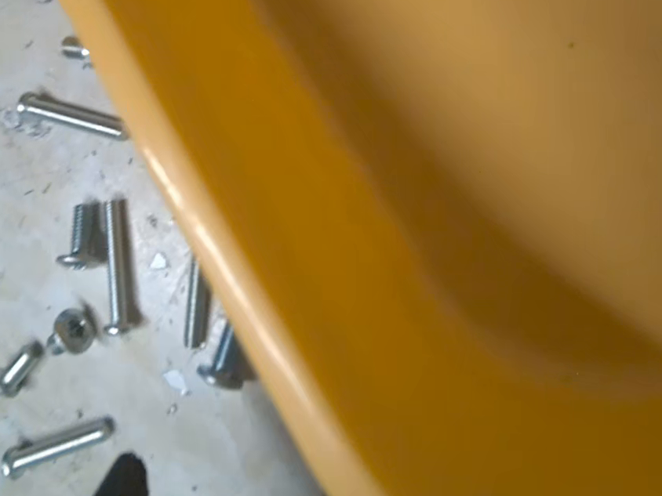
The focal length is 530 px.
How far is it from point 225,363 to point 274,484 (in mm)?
28

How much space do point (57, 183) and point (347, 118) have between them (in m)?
0.080

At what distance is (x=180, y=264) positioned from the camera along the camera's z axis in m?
0.129

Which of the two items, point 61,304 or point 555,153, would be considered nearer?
point 555,153

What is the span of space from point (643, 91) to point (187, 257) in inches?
3.80

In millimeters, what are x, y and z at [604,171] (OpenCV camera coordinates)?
(47, -14, 109)

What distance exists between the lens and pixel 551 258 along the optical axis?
0.360ft

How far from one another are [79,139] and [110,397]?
0.065 m

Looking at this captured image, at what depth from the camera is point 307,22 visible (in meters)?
0.112

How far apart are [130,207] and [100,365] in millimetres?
41

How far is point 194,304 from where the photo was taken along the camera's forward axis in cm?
12.7

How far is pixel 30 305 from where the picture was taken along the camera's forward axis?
135 mm

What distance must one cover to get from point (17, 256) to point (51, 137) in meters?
0.033

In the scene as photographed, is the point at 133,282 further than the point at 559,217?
Yes

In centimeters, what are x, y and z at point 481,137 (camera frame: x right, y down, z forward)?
(2.8, -2.0, 11.0)

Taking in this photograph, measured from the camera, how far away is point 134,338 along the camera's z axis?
0.132 metres

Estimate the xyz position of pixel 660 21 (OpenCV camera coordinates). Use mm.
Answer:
(57, -38, 108)

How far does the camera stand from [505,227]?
0.362 feet

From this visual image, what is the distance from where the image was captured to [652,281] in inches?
4.28

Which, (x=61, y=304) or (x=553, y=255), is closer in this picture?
(x=553, y=255)

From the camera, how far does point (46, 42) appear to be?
129mm
